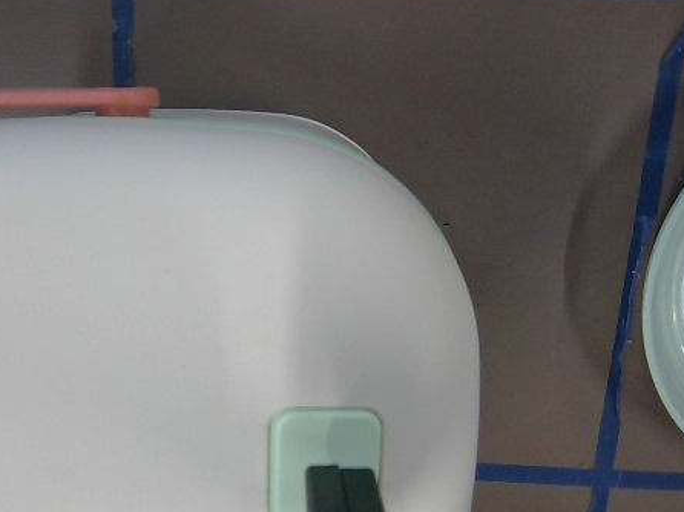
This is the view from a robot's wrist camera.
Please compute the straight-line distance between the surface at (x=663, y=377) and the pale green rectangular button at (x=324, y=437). 9.1 in
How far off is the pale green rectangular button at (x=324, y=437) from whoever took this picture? 6.3 in
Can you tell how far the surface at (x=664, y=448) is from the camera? 14.5 in
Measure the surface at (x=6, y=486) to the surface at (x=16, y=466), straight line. 0.2 in
